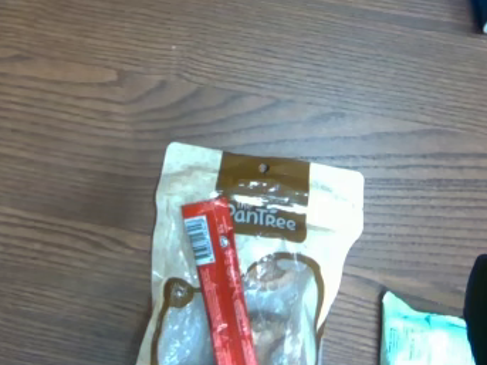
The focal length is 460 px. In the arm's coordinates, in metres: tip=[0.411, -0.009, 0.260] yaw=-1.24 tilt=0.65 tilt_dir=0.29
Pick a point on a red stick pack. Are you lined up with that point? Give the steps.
Red stick pack: pixel (208, 227)
Where the gripper would land if it went straight down: (205, 231)
Gap right in the picture: about 0.001 m
Gap up in the picture: about 0.003 m
Picture right, in the arm's axes = (cos(yaw), sin(yaw)) = (cos(-1.24), sin(-1.24)) = (0.325, -0.946)
Picture up, in the arm's axes = (-sin(yaw), cos(yaw)) = (0.946, 0.325)
Move = gap right * picture right + gap up * picture up = 0.001 * (0.325, -0.946) + 0.003 * (0.946, 0.325) = (0.003, 0.000) m
New position = tip + move = (0.411, -0.009) + (0.003, 0.000) = (0.414, -0.009) m
Length of the move = sqrt(0.003^2 + 0.000^2) = 0.003 m
Lined up (within 0.02 m)? 0.003 < 0.02, so yes
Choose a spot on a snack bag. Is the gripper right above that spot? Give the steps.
Snack bag: pixel (296, 199)
Where the gripper would land if it went straight down: (205, 231)
Gap right in the picture: about 0.066 m
Gap up in the picture: about 0.023 m
Picture right, in the arm's axes = (cos(yaw), sin(yaw)) = (cos(-1.24), sin(-1.24)) = (0.325, -0.946)
Picture up, in the arm's axes = (-sin(yaw), cos(yaw)) = (0.946, 0.325)
Move = gap right * picture right + gap up * picture up = 0.066 * (0.325, -0.946) + 0.023 * (0.946, 0.325) = (0.043, -0.055) m
New position = tip + move = (0.411, -0.009) + (0.043, -0.055) = (0.454, -0.064) m
Length of the move = sqrt(0.043^2 + (-0.055)^2) = 0.070 m
Lined up (within 0.02 m)? 0.070 >= 0.02, so no
